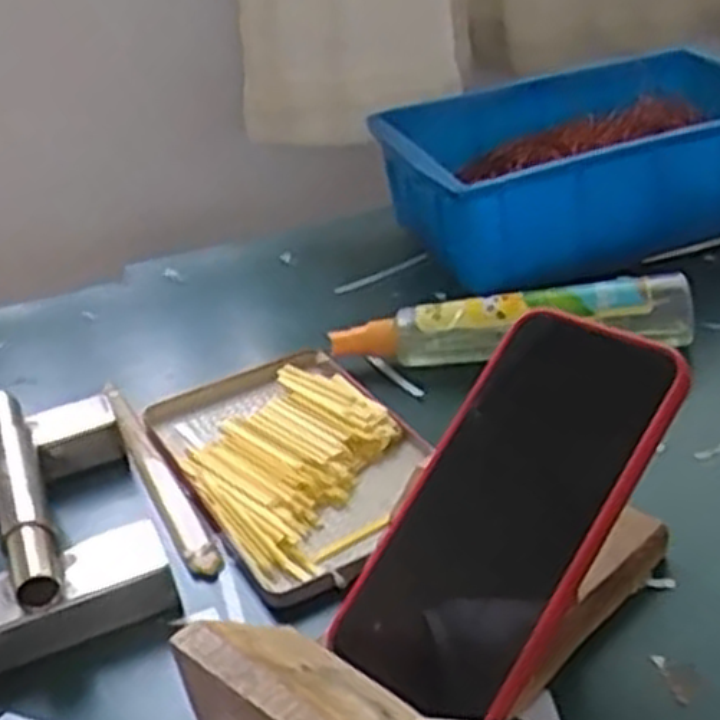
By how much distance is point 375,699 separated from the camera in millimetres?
365

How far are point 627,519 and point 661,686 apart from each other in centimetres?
8.1

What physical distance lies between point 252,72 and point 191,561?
0.424 meters

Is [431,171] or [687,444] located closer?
[687,444]

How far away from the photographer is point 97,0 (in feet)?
3.466

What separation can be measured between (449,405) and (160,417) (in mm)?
169

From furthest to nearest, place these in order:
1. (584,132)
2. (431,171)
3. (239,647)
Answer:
(584,132), (431,171), (239,647)

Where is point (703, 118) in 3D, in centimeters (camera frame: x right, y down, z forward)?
(23.9, -16.8, 72.6)

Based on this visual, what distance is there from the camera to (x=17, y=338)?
76.0cm

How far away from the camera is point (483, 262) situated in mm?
689

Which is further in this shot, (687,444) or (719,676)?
(687,444)

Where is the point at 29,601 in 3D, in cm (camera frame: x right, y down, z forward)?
(-14.0, 10.3, 45.2)

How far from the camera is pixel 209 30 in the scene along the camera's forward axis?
39.75 inches

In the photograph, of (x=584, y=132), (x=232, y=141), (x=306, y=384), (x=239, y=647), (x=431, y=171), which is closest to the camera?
(x=239, y=647)

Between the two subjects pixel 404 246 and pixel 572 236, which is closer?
pixel 572 236

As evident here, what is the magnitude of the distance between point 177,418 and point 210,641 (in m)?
0.265

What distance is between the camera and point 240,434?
58.1cm

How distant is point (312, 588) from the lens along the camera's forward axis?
1.564 feet

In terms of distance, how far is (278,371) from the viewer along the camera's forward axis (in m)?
0.633

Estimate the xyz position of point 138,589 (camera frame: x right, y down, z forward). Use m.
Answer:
(-0.103, 0.107, 0.492)

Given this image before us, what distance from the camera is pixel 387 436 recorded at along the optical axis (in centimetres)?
56.4

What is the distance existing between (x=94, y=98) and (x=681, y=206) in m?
0.638

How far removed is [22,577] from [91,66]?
29.32 inches
